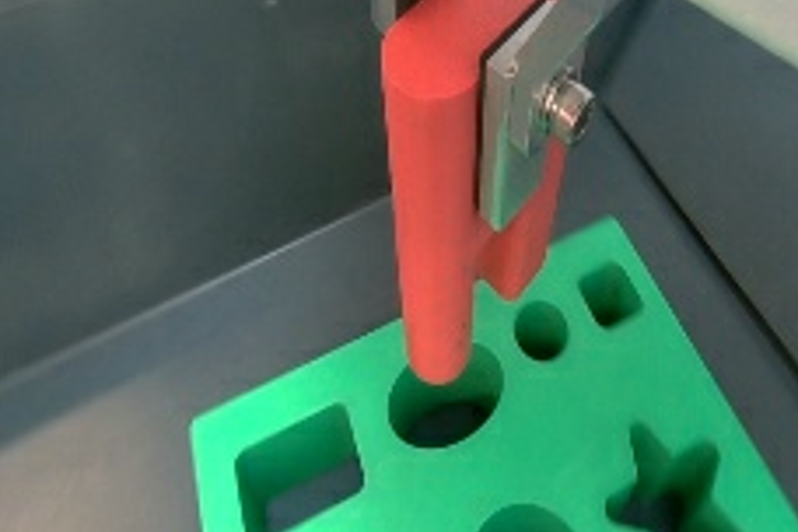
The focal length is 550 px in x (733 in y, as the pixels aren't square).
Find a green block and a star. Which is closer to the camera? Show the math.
Green block: at (586, 432), depth ~ 24.4 cm
Star: at (670, 498), depth ~ 27.5 cm
Compare the depths: 24.4 < 27.5
Closer to the camera: green block
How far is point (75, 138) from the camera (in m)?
0.277
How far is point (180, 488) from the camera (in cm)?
28.8
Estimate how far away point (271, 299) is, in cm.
34.1
